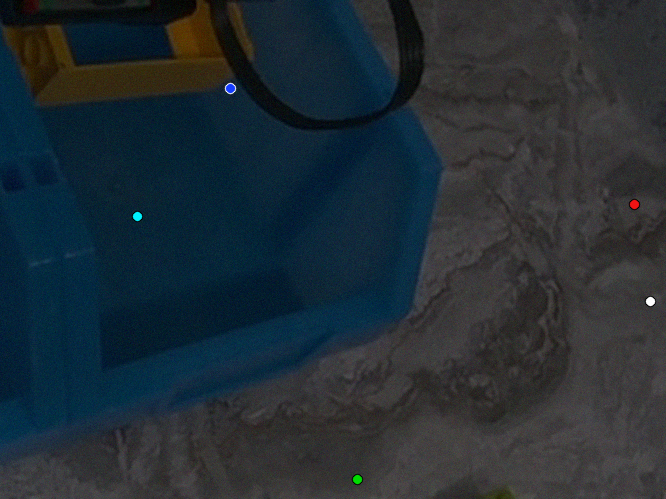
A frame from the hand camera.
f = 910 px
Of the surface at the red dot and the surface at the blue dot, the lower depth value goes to the surface at the blue dot.
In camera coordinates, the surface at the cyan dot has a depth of 411 mm.
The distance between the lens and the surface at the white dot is 530 mm.
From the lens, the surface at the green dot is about 399 mm away.
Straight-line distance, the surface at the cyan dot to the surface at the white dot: 292 mm.
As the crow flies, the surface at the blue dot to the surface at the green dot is 188 mm.
